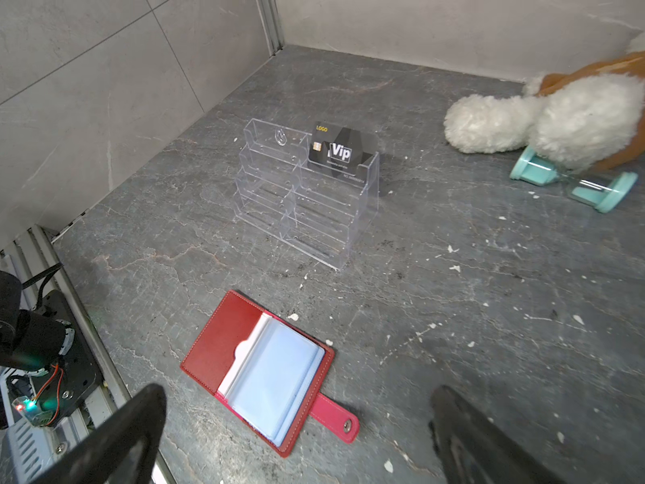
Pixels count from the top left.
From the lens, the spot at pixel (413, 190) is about 0.40 m away.
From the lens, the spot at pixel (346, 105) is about 0.53 m away.
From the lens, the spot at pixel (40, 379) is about 0.32 m away.
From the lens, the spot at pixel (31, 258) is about 0.46 m away.
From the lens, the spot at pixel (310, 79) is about 0.61 m away.
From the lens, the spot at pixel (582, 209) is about 0.35 m away.
